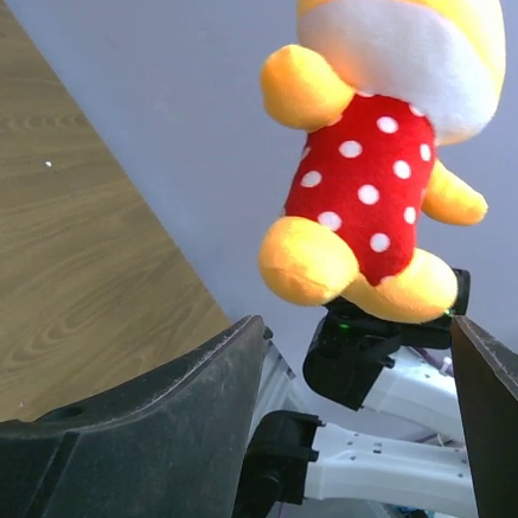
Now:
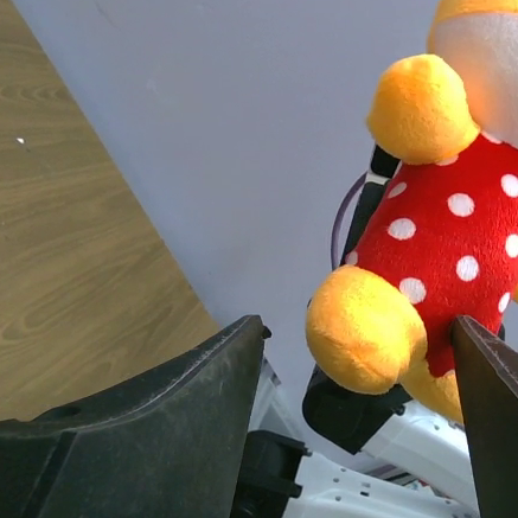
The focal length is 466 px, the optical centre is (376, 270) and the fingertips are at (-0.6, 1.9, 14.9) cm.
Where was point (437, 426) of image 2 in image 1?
[428, 374]
